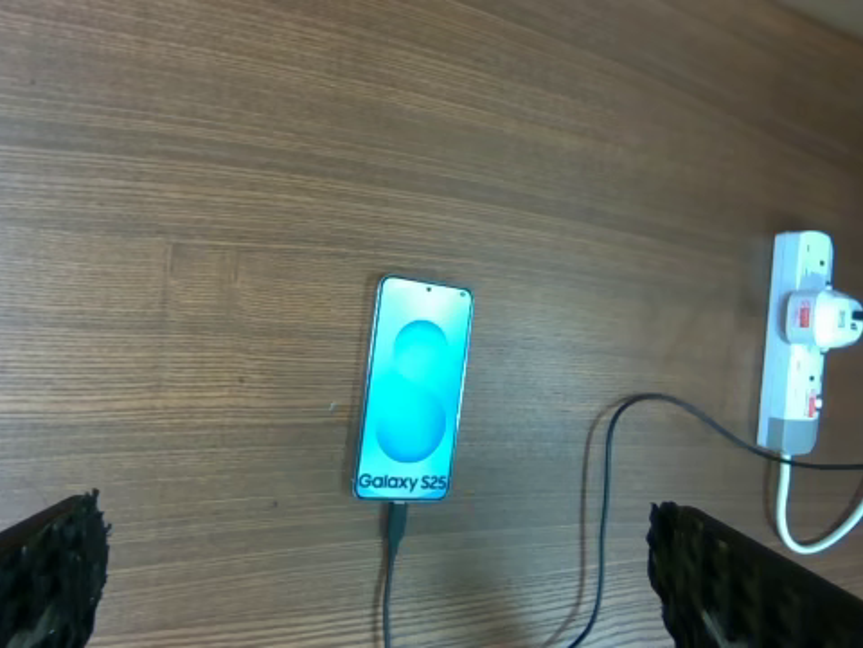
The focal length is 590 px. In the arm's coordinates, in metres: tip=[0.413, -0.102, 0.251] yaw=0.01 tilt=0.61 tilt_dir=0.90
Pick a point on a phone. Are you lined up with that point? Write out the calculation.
Phone: at (421, 317)
Spot straight below the gripper: (204, 382)
Gap right in the image: about 0.137 m
Gap up in the image: about 0.041 m
Image right, in the arm's axes = (cos(yaw), sin(yaw)) = (cos(0.01), sin(0.01)) = (1.000, 0.010)
Image up, in the arm's axes = (-sin(yaw), cos(yaw)) = (-0.010, 1.000)
Move = gap right * image right + gap up * image up = 0.137 * (1.000, 0.010) + 0.041 * (-0.010, 1.000) = (0.137, 0.042) m
Target = tip + move = (0.413, -0.102) + (0.137, 0.042) = (0.550, -0.060) m
Distance to move = sqrt(0.137^2 + 0.042^2) = 0.143 m
Lined up (within 0.02 m)? 0.143 >= 0.02, so no
